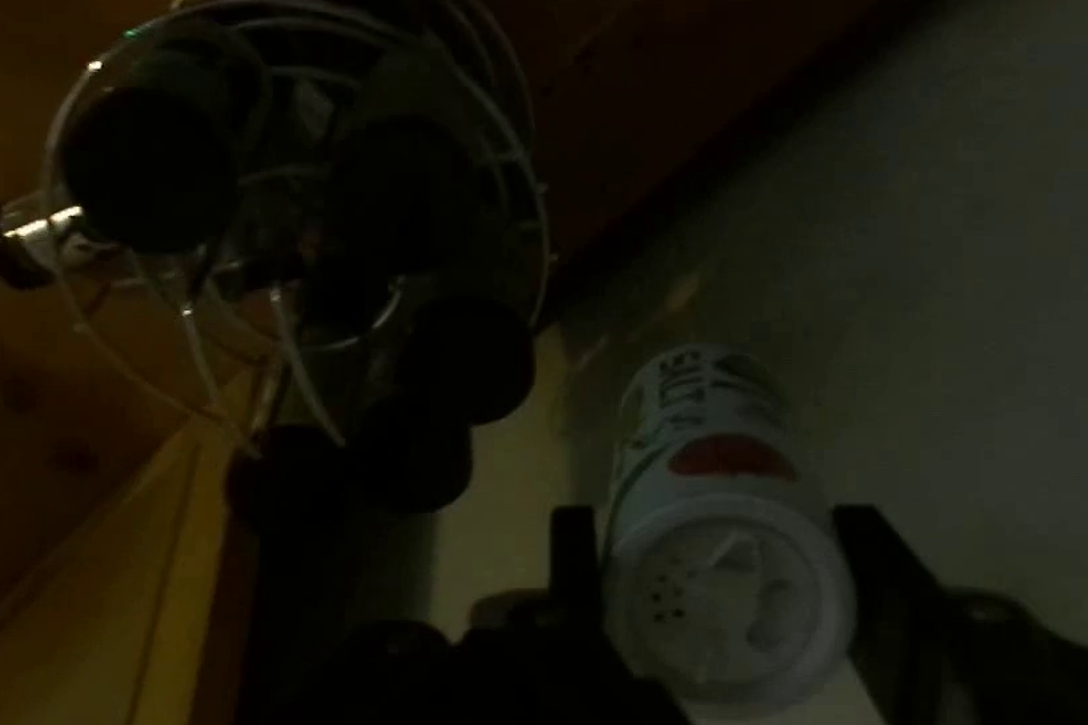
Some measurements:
Check whether the white container at x=729, y=573 measures more than 84 millimeters from side to side. Answer: No
Find the depth of the white container at x=729, y=573. Answer: 156 millimeters
